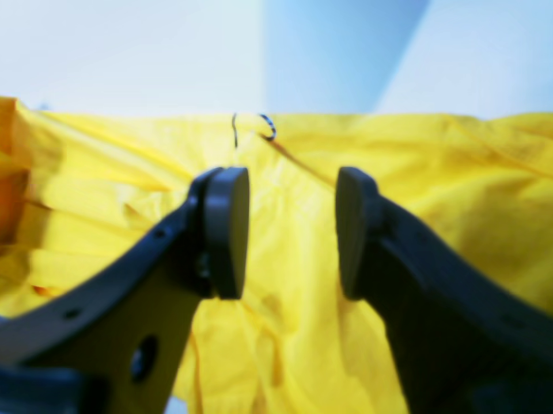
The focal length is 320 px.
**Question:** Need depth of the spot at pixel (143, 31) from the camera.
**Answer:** 278 mm

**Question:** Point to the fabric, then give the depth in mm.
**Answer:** (438, 190), 156 mm

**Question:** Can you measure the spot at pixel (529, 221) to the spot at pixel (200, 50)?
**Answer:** 243 mm

